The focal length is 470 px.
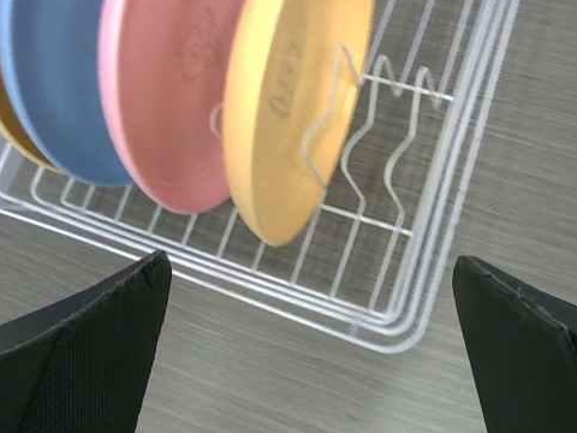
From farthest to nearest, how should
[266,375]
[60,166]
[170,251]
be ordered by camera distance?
[170,251], [266,375], [60,166]

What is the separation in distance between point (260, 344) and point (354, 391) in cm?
7.7

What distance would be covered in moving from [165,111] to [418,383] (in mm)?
251

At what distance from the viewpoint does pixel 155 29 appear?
25.0 centimetres

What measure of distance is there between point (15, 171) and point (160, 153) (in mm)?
227

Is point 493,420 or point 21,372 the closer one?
point 21,372

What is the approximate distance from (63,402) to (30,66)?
208mm

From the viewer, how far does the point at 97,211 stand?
405 millimetres

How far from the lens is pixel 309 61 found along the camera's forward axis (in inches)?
12.00

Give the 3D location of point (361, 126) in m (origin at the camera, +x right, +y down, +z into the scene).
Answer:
(0.059, -0.073, 0.380)

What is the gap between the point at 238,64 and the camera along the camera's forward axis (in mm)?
195

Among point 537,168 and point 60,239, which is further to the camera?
point 60,239

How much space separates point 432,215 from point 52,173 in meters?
0.323

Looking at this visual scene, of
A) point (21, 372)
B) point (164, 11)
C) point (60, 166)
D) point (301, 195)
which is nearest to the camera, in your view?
point (21, 372)

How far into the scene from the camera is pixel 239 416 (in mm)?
352

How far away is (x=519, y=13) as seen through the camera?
37.5 cm

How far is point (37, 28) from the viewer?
0.804 ft

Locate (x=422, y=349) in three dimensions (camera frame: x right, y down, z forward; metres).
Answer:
(0.098, 0.097, 0.338)

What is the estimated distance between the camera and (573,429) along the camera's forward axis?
7.8 cm

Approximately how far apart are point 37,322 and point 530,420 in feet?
0.332

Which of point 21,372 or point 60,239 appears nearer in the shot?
point 21,372

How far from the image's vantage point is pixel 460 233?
0.349 m

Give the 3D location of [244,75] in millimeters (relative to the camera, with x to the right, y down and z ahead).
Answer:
(-18, -58, 195)
